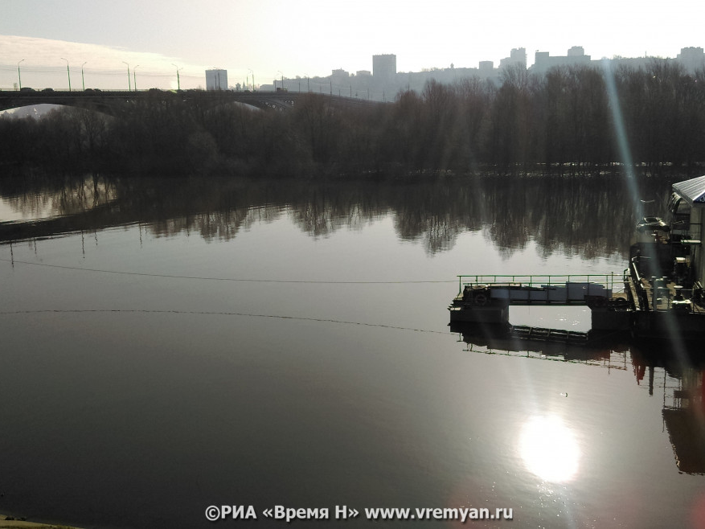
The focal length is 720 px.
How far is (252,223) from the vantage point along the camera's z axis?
5381 cm

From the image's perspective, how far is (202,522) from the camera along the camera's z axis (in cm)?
1421

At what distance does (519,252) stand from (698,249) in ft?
50.9

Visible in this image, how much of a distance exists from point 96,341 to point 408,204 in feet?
136

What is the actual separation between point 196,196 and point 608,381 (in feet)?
188

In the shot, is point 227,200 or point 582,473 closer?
point 582,473

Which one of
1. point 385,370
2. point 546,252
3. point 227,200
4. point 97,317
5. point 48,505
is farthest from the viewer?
point 227,200

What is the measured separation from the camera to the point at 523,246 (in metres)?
42.6

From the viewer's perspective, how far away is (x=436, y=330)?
26281 millimetres

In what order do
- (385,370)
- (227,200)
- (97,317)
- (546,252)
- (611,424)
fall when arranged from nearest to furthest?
(611,424)
(385,370)
(97,317)
(546,252)
(227,200)

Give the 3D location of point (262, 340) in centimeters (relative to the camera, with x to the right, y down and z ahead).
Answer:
(-314, 265, 2534)

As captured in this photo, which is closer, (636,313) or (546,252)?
(636,313)

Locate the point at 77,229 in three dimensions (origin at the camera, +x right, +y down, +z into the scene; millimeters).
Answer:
(-20196, -2570, 53726)

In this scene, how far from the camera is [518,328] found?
26.0 m

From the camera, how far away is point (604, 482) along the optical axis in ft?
50.0

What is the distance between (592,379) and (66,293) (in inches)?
931

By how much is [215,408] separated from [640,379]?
12.3 m

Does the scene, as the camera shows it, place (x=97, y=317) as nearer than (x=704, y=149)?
Yes

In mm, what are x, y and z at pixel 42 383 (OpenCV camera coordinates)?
(-9217, 3524, 21748)

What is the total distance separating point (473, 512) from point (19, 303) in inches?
974

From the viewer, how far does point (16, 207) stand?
227ft

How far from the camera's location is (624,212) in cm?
5631

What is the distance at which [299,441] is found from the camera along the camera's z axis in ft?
56.9
